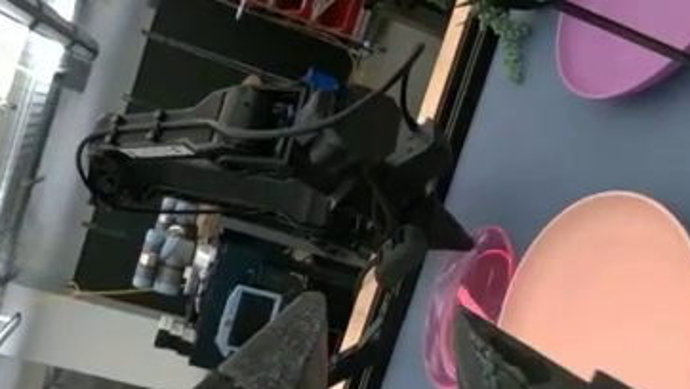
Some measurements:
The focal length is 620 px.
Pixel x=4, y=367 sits 4.00 metres from the camera.
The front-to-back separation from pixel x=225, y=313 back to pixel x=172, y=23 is 1.13 metres.
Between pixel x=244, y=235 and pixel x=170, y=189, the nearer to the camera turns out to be pixel x=170, y=189.
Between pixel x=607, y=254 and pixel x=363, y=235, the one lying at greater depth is pixel x=363, y=235.
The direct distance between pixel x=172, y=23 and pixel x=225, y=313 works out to 2.02 metres.
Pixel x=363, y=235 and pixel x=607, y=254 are 0.32 metres apart.
